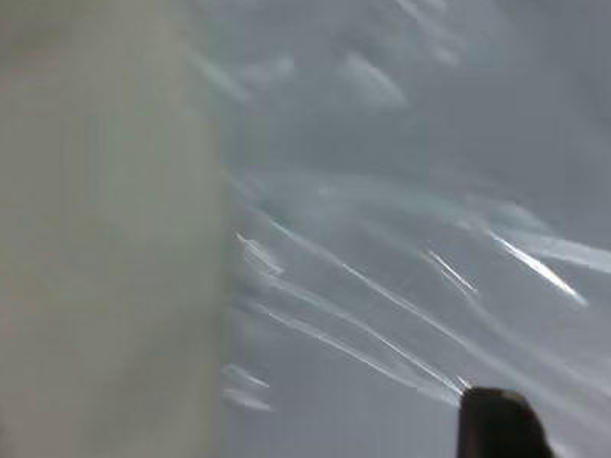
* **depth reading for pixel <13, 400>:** 448 millimetres
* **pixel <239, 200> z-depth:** 415 millimetres
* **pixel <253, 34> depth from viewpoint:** 427 millimetres
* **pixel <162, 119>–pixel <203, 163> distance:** 34 millimetres
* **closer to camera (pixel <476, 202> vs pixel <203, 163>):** Pixel <476, 202>
